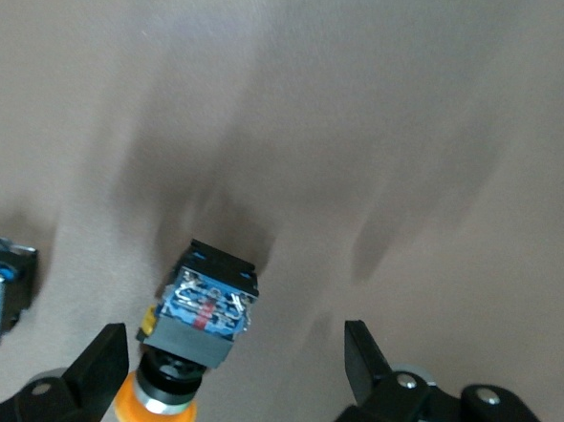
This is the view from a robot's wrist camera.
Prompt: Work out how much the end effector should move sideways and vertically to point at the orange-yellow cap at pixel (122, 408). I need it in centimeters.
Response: 4.8 centimetres to the left; 3.1 centimetres down

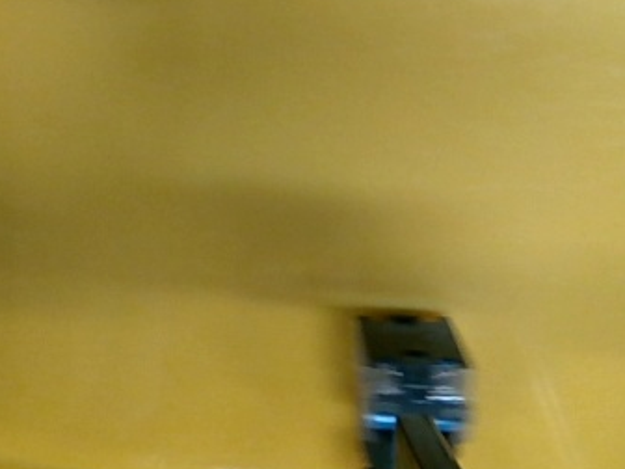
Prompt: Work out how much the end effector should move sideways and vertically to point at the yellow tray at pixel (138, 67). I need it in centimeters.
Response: 1.5 centimetres to the left; 8.3 centimetres up

